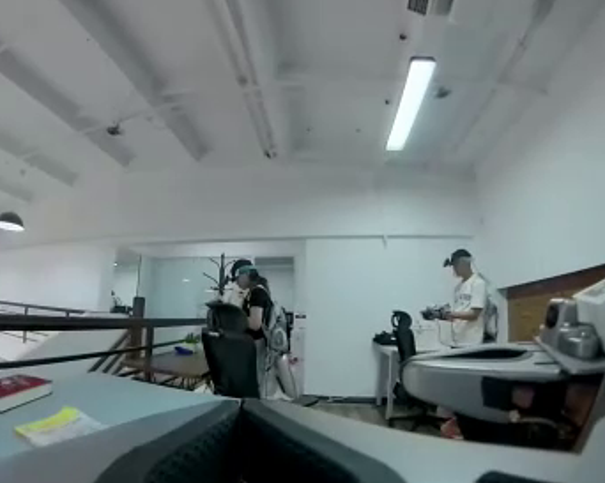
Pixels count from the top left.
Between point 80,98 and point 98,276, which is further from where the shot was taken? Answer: Point 98,276, it's more distant.
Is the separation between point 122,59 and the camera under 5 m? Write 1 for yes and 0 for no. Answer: 1
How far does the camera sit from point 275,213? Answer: Its depth is about 3.90 m.
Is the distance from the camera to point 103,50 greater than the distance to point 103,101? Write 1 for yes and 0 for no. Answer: 0
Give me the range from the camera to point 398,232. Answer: Around 3.72 m.
